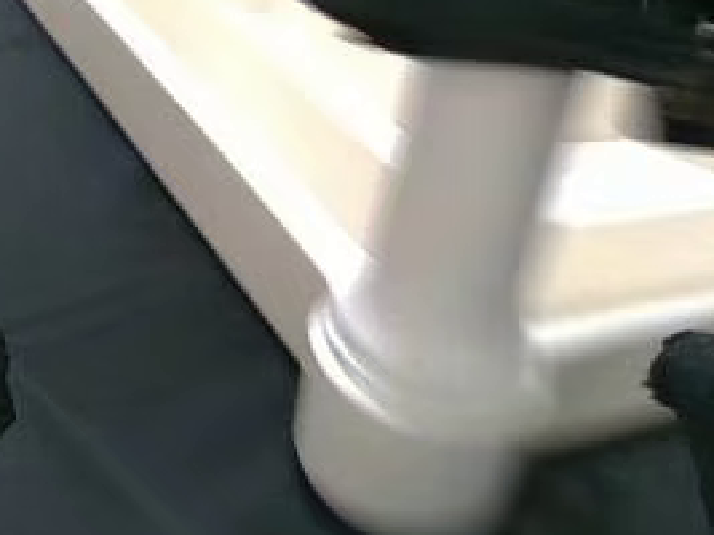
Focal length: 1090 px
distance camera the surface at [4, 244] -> 29.7 centimetres
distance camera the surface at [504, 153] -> 19.5 centimetres
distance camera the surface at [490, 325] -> 19.9 centimetres
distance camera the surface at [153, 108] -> 34.1 centimetres
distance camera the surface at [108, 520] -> 21.6 centimetres
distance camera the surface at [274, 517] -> 22.6 centimetres
